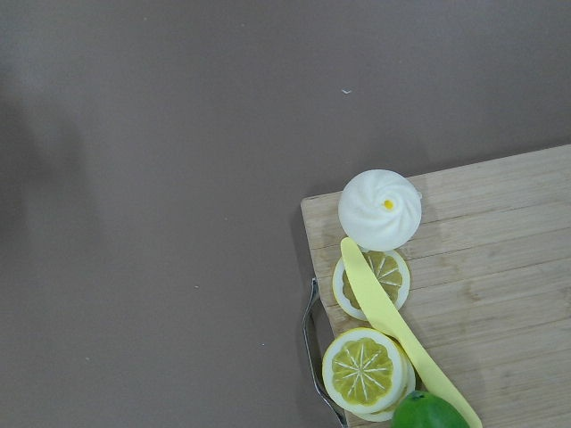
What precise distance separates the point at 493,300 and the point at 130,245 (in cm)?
28.5

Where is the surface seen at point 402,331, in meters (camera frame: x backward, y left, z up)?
(-0.302, -0.085, -0.084)

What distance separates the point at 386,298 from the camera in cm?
30.5

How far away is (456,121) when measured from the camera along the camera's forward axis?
1.121 ft

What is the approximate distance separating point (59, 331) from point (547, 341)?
1.229 ft

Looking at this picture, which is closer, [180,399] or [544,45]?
[180,399]

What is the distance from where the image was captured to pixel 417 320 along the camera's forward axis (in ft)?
1.03

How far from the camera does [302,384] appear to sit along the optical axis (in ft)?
1.05

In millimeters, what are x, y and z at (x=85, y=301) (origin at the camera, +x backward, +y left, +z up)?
(-325, 157, -67)

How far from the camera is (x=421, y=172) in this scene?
1.107 feet

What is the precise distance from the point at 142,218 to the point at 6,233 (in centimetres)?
10.8

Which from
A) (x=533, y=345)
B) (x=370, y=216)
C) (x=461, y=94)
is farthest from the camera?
(x=461, y=94)

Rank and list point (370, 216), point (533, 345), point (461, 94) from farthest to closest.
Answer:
point (461, 94), point (533, 345), point (370, 216)

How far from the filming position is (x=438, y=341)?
12.32 inches

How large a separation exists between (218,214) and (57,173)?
0.13 metres

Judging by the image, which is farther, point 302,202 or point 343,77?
point 343,77

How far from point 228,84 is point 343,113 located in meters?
0.10

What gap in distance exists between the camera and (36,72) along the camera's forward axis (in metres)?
0.34

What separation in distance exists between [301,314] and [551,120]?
0.26m

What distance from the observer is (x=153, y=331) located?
1.059ft

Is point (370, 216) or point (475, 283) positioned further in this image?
point (475, 283)

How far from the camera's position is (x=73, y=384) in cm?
31.8

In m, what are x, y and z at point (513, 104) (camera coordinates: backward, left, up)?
(-0.343, -0.189, 0.093)
